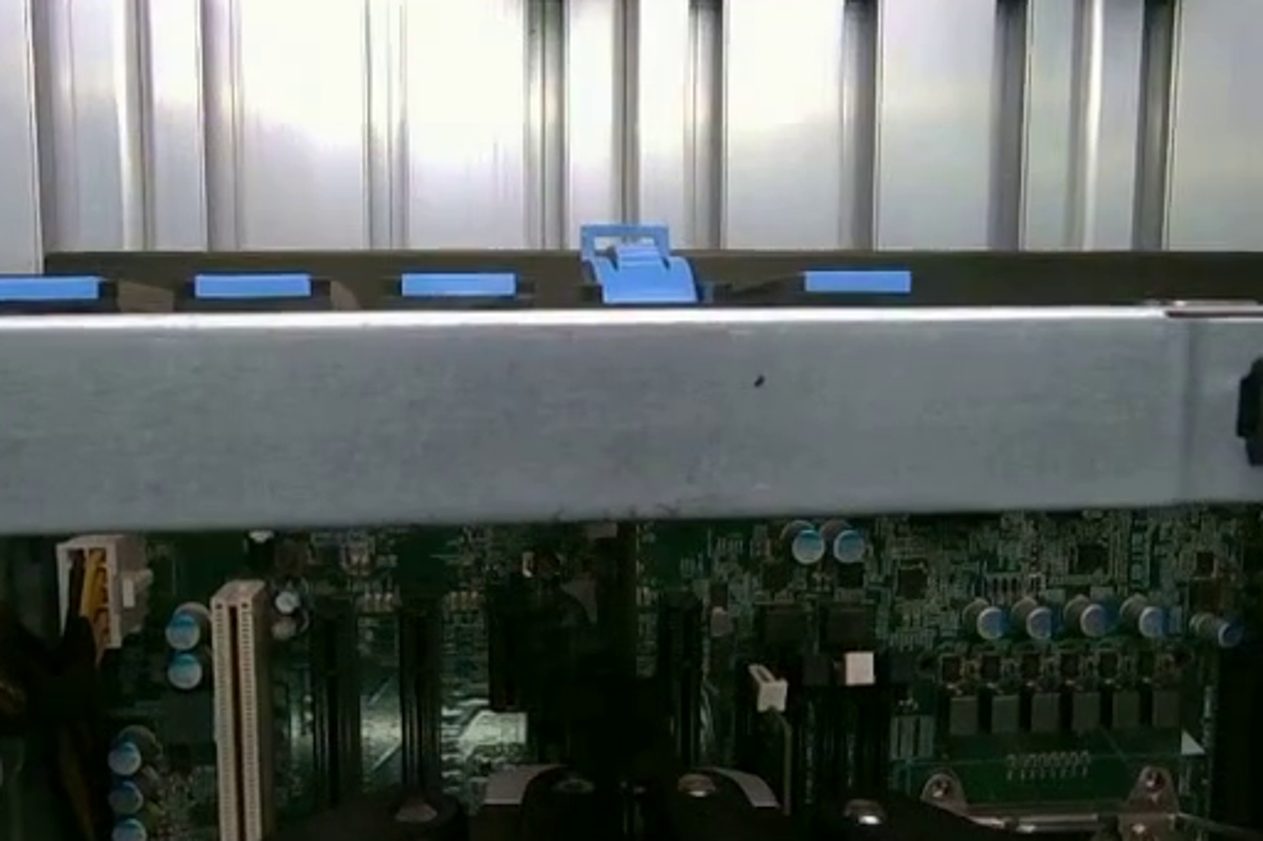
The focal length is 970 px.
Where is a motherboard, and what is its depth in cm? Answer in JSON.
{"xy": [1005, 669], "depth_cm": 24.0}
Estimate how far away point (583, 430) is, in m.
0.077
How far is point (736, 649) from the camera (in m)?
0.235
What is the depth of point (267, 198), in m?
0.238
